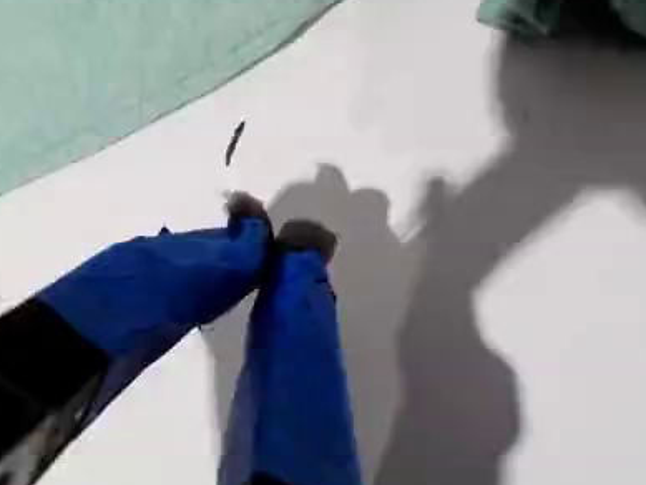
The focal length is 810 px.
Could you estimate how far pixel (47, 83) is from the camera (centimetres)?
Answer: 20.9 cm
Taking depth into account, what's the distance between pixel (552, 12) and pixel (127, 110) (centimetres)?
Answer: 10.0 cm
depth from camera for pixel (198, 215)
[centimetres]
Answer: 19.0 cm
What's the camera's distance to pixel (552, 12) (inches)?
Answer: 5.9 in
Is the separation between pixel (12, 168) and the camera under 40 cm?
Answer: Yep
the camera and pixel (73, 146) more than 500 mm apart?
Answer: Nope
